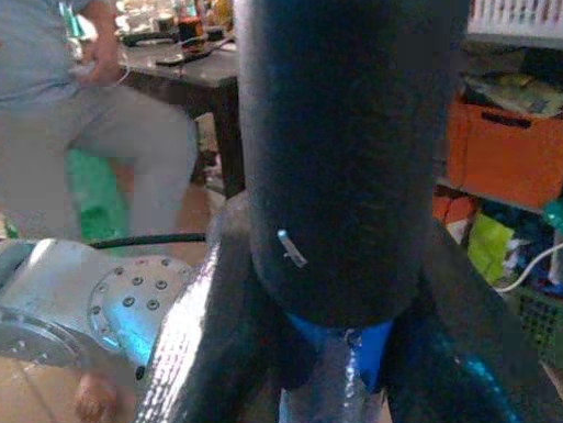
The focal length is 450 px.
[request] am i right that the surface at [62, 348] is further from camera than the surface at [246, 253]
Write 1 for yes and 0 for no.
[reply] 1
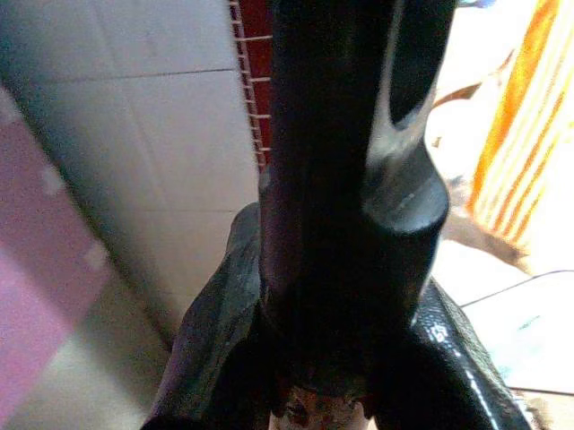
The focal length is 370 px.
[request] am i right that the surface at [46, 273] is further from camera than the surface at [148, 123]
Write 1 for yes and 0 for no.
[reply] 0
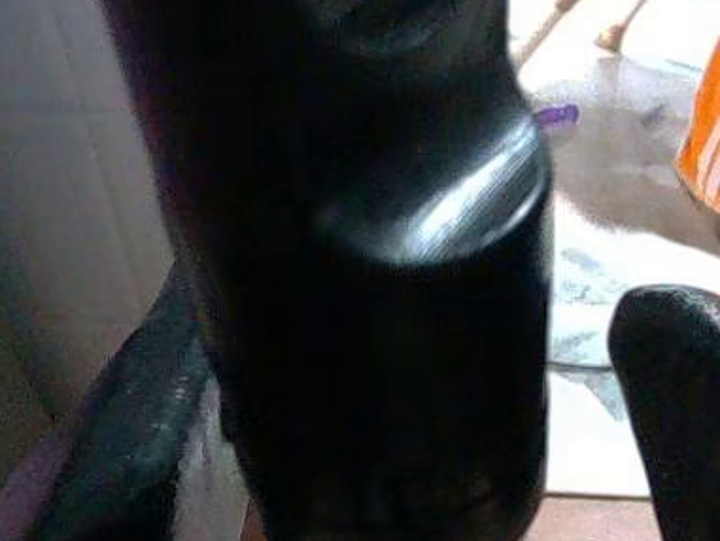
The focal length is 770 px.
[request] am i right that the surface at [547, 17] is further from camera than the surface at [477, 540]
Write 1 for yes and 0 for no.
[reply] 1
